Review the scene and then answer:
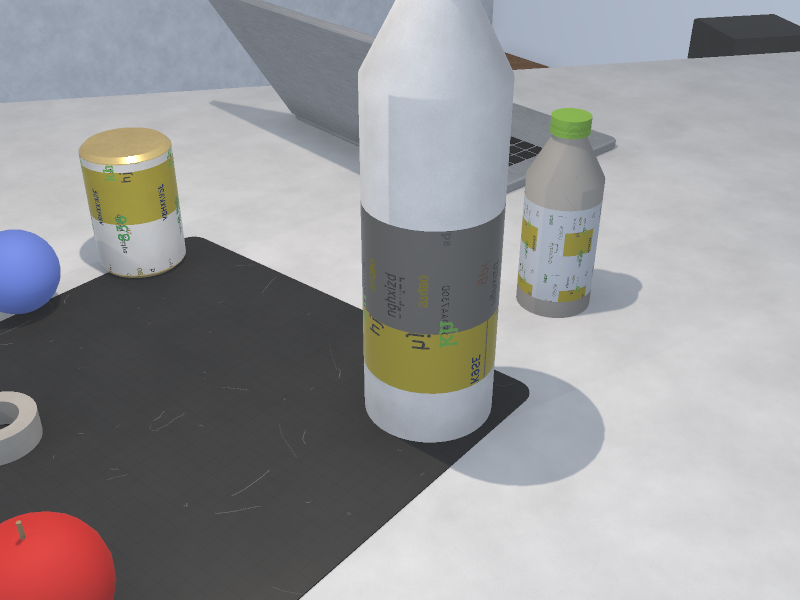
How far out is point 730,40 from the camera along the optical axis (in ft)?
8.119

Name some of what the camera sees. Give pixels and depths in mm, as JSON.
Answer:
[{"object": "can", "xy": [133, 201], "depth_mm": 741}, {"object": "ball", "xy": [26, 271], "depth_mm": 696}]

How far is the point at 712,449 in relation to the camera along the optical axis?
0.597 meters

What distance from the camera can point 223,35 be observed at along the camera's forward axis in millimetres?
3333

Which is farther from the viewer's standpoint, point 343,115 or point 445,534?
point 343,115

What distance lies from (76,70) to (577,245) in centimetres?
273.7

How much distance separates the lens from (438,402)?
58.4 centimetres

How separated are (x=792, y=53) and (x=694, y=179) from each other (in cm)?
52.5

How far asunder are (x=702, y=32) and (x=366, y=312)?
7.681ft

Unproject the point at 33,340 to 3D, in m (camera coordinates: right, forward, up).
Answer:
(-0.280, 0.700, -0.031)

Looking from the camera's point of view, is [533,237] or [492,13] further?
[492,13]

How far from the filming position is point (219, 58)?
336.1 cm

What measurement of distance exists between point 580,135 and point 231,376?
308mm

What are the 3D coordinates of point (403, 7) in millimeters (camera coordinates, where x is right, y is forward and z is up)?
(2, 484, 154)

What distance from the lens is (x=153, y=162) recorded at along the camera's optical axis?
0.735 m

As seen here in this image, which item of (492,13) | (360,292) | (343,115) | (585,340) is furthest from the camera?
(492,13)

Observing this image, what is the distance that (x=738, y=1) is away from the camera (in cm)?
318.6

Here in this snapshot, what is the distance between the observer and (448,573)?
0.508m
